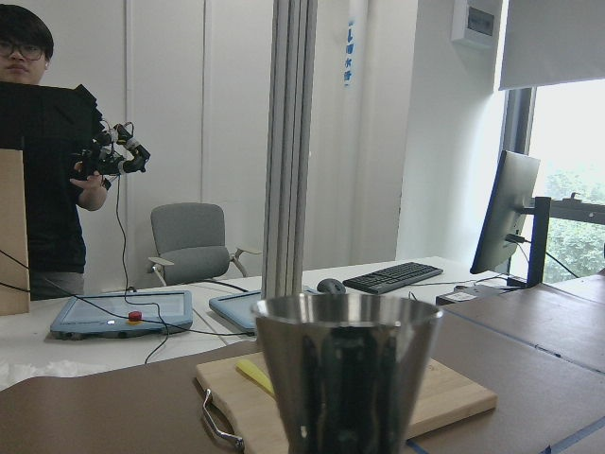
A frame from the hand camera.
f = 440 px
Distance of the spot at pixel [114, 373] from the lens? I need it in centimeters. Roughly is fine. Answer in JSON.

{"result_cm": 61}

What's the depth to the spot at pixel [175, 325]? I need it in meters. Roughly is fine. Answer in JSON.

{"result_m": 0.98}

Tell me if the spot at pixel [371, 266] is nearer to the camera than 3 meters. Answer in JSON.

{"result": true}

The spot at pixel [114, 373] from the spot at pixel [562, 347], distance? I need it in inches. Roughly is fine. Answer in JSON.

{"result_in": 29}

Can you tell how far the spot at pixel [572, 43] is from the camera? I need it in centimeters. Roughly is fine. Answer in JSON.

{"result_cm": 247}

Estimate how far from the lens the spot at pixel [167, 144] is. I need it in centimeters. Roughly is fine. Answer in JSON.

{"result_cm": 247}

